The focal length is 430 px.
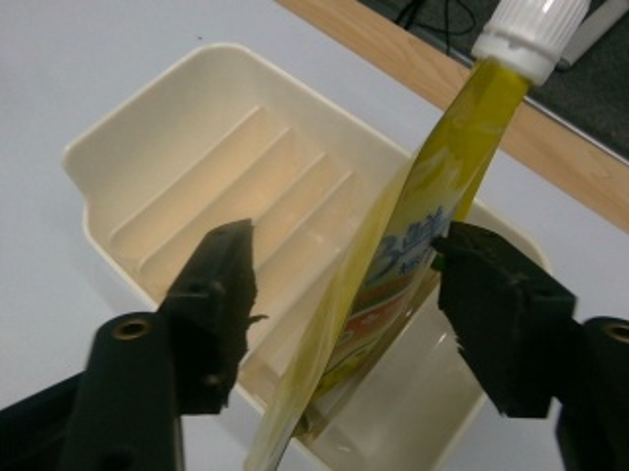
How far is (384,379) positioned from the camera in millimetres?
263

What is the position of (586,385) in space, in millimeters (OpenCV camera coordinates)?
(41, 23, 65)

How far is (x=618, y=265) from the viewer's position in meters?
0.31

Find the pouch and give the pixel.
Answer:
(401,265)

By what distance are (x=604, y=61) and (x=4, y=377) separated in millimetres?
1613

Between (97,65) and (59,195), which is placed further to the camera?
(97,65)

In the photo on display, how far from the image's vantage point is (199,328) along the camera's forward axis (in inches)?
2.88

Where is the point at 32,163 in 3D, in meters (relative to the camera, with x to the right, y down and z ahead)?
(-0.221, -0.056, 0.328)

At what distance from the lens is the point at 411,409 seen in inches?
10.09

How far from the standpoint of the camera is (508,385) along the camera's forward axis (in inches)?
2.98

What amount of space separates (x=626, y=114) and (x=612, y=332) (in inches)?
57.67

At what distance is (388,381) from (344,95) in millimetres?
234

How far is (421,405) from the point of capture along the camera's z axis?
0.26 meters

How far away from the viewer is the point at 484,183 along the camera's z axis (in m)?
0.33

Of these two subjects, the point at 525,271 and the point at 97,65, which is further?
the point at 97,65

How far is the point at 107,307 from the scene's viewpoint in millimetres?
281

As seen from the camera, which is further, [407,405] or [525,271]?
[407,405]

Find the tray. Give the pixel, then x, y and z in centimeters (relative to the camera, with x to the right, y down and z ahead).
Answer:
(175,128), at (-8.8, -6.8, 26.9)

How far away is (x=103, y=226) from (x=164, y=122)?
0.242 feet
